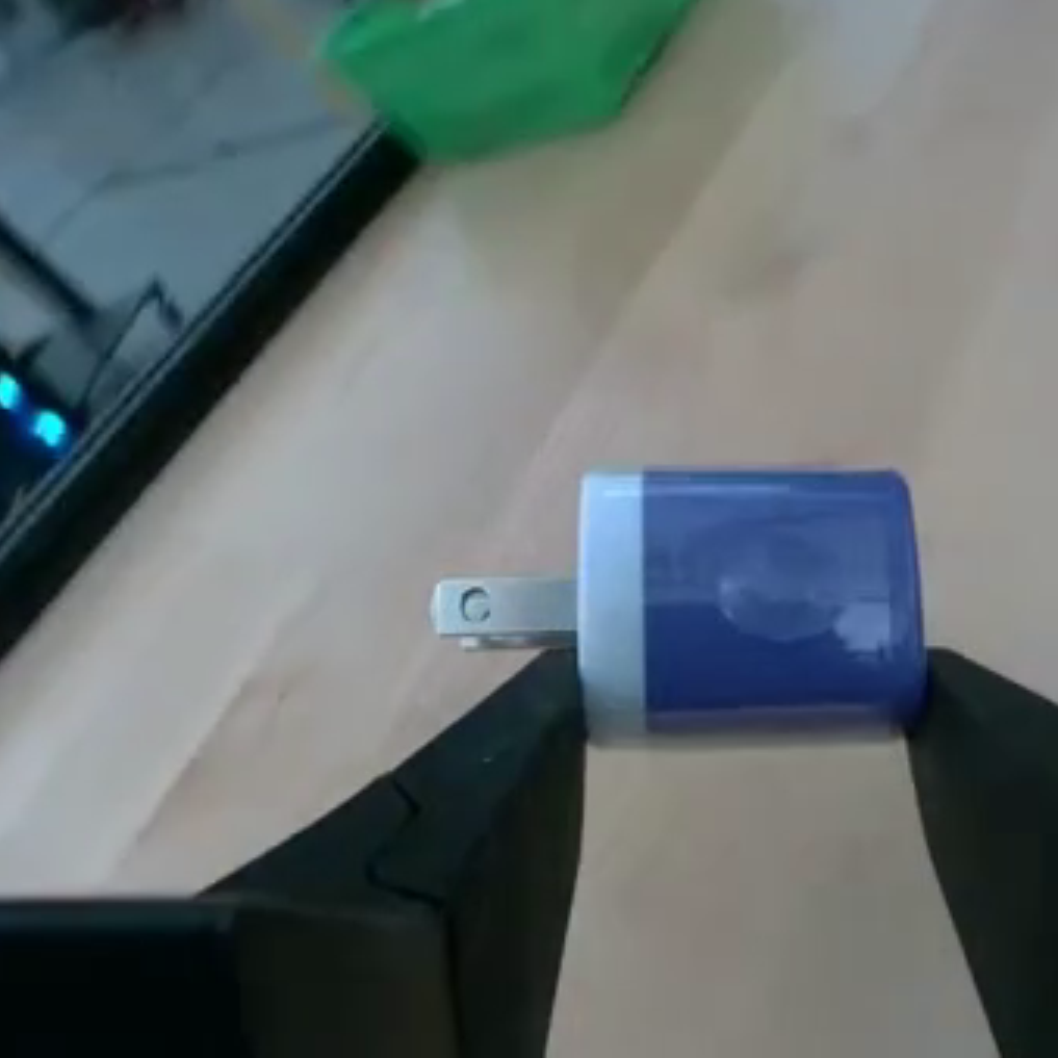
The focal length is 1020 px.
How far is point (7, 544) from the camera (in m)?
0.299
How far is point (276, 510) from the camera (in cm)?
27.5
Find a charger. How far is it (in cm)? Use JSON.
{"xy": [741, 603], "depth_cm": 9.7}
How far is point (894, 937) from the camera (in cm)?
12.9
